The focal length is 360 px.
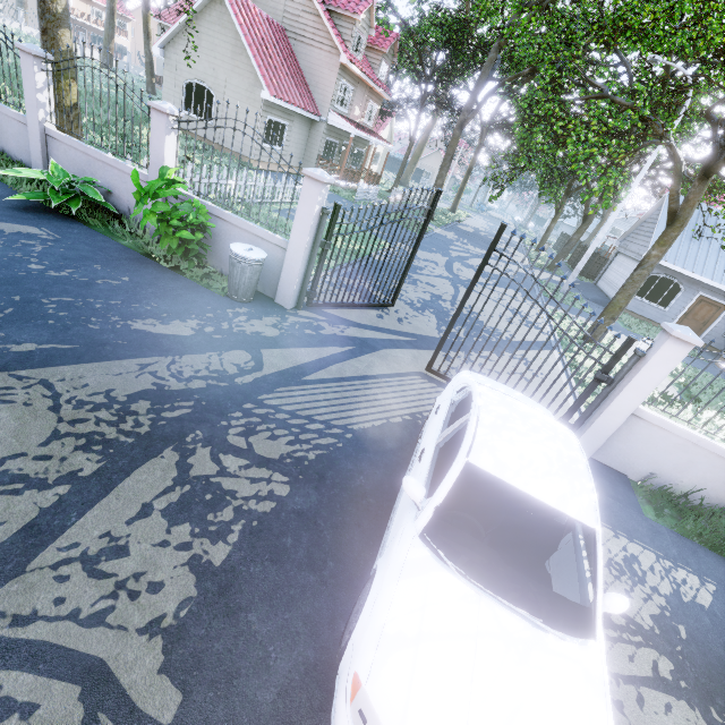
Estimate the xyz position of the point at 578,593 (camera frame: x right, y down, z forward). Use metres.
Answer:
(1.91, 2.04, 3.21)

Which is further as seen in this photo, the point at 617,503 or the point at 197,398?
the point at 617,503

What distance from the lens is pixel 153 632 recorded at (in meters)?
2.53

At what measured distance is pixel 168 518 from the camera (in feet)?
10.5

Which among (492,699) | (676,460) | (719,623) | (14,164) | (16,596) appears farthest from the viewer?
(14,164)

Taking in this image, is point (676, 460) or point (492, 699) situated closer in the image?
point (492, 699)

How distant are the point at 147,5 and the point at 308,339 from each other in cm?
3916

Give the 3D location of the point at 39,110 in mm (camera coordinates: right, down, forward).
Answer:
(-6786, -5288, 7605)

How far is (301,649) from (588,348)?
13.0m

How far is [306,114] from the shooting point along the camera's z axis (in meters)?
20.1

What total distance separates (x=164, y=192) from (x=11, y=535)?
5399 millimetres

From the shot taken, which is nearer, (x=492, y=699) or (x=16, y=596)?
(x=492, y=699)

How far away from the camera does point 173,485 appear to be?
3.47 m

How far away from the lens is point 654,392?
10164 mm

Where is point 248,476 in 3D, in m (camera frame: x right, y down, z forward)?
(-1.20, 1.20, 3.83)

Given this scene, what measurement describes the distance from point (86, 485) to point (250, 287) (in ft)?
14.4

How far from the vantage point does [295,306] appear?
7.54 m

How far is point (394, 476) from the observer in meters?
4.54

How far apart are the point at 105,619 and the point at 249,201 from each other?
41.7 ft

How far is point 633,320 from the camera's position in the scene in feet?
65.0

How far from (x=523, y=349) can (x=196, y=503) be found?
9.41 m

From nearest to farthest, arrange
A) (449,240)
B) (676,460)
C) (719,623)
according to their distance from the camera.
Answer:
(719,623)
(676,460)
(449,240)

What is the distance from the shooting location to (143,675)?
2.34 metres
